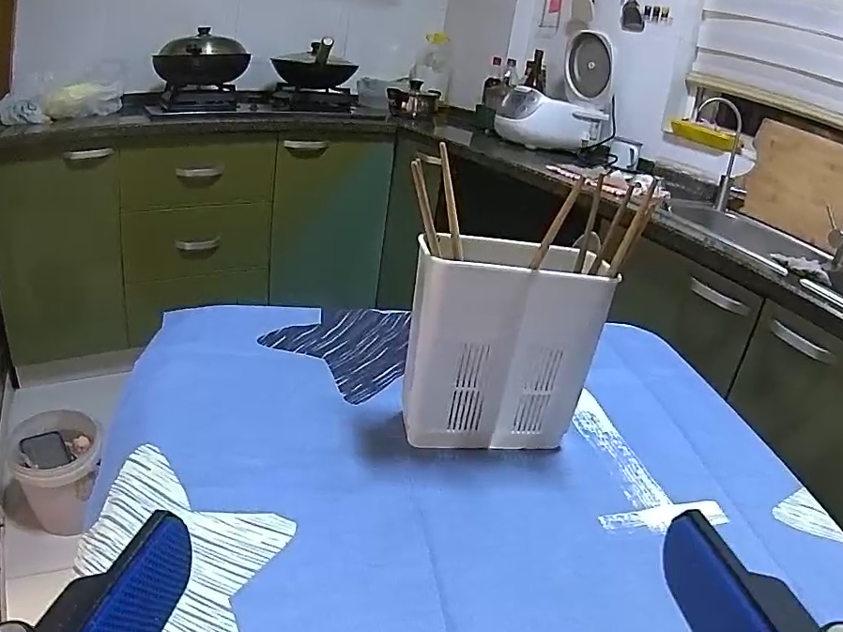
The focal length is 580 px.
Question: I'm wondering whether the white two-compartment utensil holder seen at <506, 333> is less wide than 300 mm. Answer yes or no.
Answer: yes

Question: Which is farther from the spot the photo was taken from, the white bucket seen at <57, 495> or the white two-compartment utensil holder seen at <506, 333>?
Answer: the white bucket

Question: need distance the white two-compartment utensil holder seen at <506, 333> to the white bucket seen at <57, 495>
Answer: roughly 1103 mm

